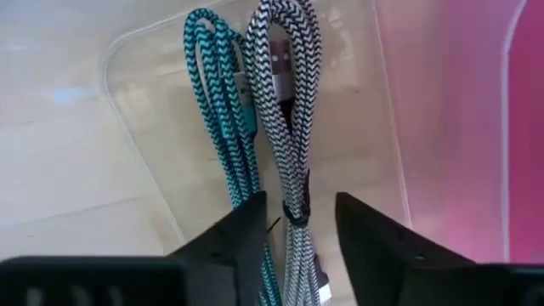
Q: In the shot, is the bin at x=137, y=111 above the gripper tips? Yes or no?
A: yes
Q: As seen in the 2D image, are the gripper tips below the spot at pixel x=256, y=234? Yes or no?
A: no
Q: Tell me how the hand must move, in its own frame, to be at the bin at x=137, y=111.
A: left 7.0 centimetres / up 3.3 centimetres / forward 2.2 centimetres
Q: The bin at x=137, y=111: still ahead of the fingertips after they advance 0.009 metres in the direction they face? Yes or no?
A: yes
